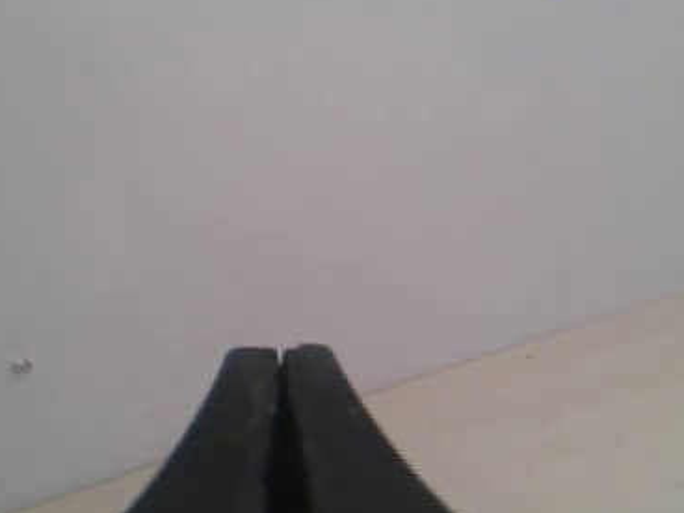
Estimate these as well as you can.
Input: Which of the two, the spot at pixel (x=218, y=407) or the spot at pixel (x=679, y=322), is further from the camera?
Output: The spot at pixel (x=679, y=322).
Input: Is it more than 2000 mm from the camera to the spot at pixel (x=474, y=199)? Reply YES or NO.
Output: NO.
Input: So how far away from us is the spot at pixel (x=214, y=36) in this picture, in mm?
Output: Approximately 632 mm.
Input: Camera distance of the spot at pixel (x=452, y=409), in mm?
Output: Approximately 663 mm.
